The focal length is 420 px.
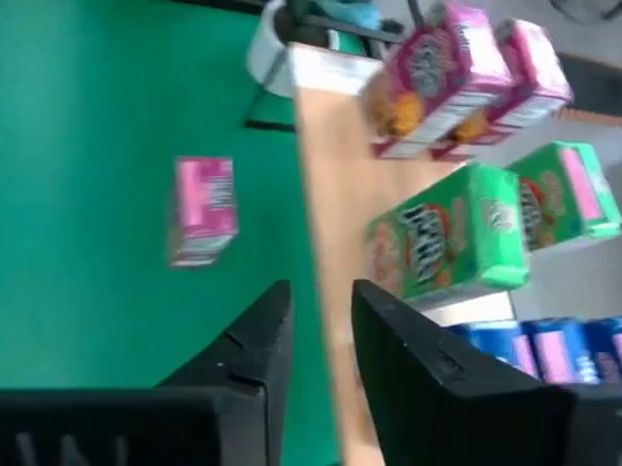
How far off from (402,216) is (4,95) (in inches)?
16.29

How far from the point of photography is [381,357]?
84 mm

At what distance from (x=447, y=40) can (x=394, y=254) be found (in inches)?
6.38

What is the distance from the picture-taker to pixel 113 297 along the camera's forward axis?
402mm

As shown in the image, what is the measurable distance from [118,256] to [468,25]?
0.369 metres

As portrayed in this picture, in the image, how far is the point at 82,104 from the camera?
1.468 feet

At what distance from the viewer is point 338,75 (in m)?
0.417

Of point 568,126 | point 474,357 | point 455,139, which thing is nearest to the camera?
point 474,357

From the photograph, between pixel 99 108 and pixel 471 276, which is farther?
pixel 99 108

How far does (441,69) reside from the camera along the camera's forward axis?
0.318 m

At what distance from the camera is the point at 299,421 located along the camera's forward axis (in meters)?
0.441

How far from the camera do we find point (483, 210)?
25.6cm

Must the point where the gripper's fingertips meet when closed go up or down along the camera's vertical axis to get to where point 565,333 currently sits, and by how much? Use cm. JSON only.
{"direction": "down", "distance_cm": 4.0}

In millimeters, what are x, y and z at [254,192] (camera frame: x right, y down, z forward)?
(-67, -48, 502)

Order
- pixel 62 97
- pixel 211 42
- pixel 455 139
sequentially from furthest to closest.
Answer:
pixel 211 42 → pixel 62 97 → pixel 455 139

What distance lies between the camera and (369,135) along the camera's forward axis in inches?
15.81

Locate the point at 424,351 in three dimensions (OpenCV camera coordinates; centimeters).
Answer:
(1.9, 1.9, 7.0)

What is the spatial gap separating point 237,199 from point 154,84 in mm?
170

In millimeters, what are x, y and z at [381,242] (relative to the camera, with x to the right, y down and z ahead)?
(57, 8, 345)

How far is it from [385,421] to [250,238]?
0.408 metres

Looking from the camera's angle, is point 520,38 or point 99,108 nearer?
point 520,38

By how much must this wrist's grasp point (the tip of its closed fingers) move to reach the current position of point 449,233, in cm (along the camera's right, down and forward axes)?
(8.1, -1.8, 16.4)

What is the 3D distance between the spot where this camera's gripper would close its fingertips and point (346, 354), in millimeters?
228

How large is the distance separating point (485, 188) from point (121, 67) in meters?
0.426

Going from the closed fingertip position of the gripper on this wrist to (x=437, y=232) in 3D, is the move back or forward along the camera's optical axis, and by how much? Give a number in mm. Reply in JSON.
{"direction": "forward", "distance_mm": 175}

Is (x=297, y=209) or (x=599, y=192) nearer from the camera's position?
(x=599, y=192)

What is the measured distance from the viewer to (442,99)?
0.319m
